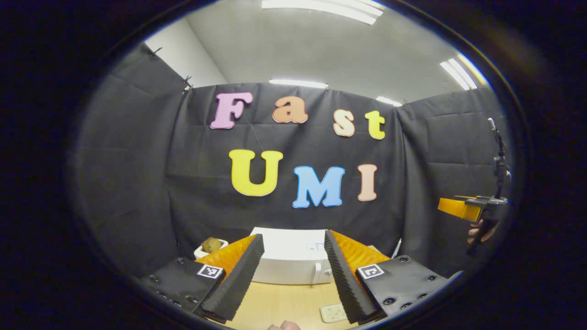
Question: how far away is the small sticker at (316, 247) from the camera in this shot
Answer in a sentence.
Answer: The distance between the lens and the small sticker at (316, 247) is 23.3 inches.

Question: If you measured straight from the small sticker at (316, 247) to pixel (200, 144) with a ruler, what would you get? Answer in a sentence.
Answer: Pixel (200, 144) lies at a distance from the small sticker at (316, 247) of about 40.5 inches.

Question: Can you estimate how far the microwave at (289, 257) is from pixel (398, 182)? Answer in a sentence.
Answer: Pixel (398, 182) and the microwave at (289, 257) sit about 43.6 inches from each other.

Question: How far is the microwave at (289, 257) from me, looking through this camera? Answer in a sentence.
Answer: Looking through the camera, the microwave at (289, 257) is about 20.1 inches away.

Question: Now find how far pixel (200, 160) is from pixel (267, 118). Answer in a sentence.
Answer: The distance of pixel (267, 118) from pixel (200, 160) is about 23.3 inches.

